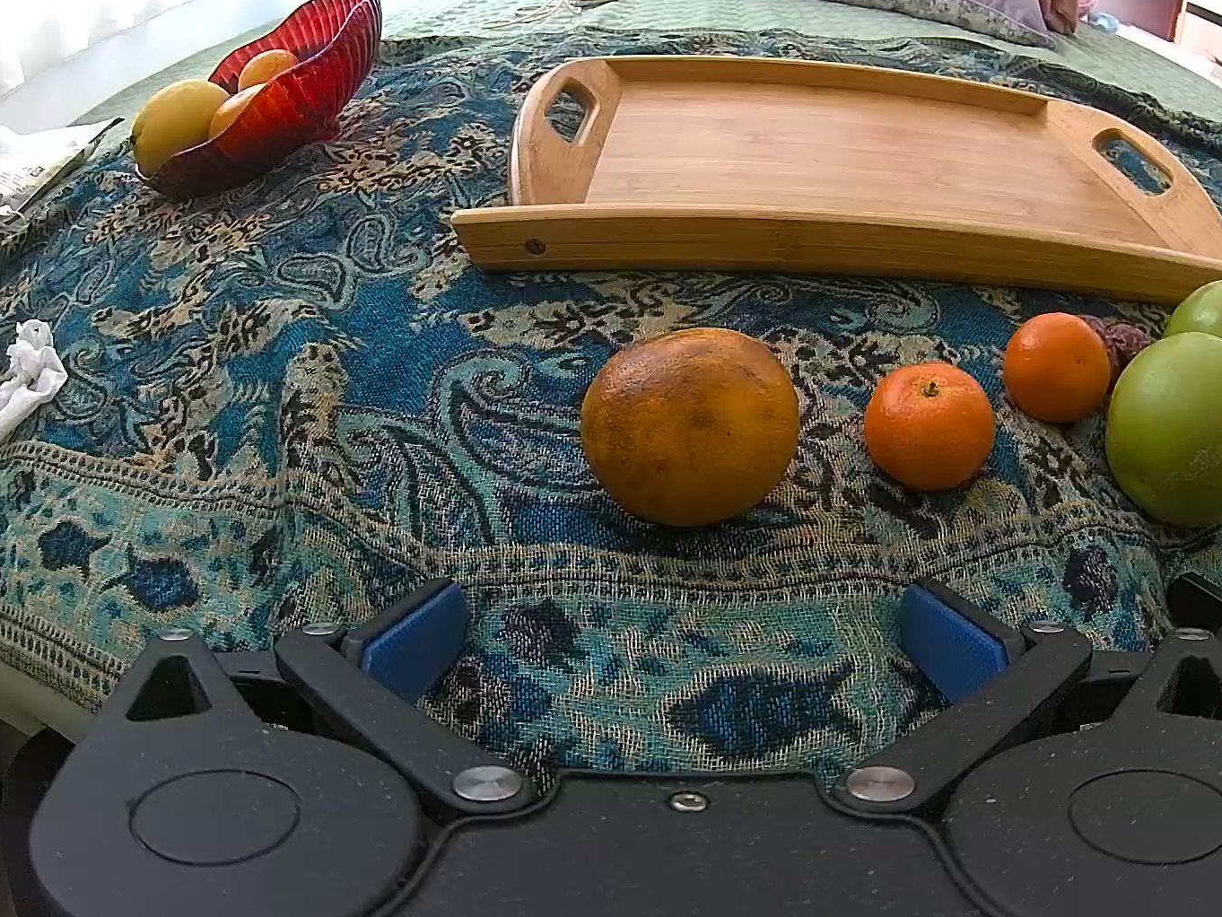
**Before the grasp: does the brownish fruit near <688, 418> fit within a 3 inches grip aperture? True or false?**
true

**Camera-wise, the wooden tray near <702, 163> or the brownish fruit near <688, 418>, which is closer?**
the brownish fruit

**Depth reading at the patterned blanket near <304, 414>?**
approx. 6.4 inches

